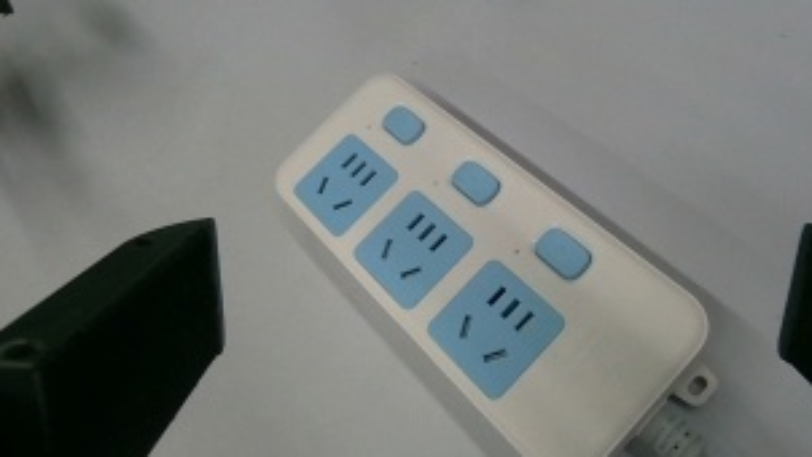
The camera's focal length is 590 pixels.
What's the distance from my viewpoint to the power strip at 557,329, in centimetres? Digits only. 18.2
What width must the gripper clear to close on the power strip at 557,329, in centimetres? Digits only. 6.9
